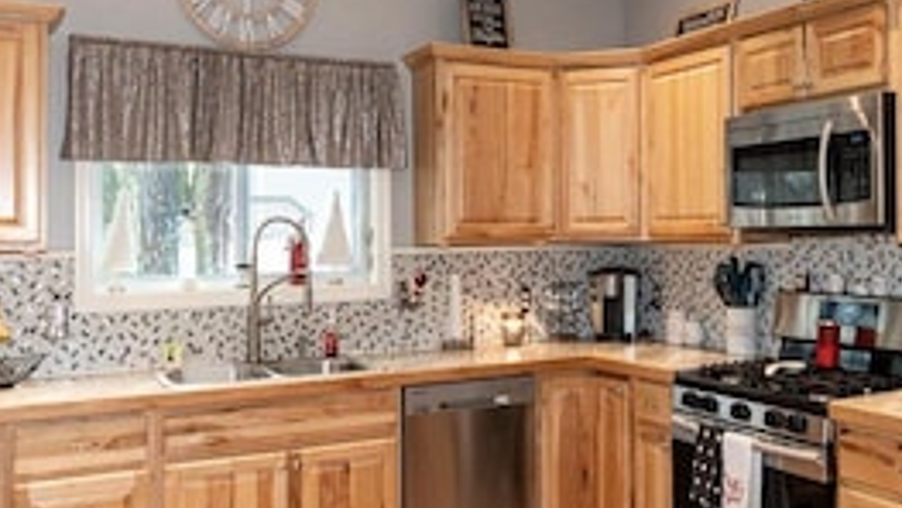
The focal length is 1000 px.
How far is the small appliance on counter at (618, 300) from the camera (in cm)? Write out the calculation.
Edges: (615, 266), (615, 342)
Real span ≈ 36.7 cm
Apparent span = 342 − 266 = 76 px
Distance from the camera = focal length × real span ÷ apparent span = 1000 × 36.7 ÷ 76 = 482.9 cm
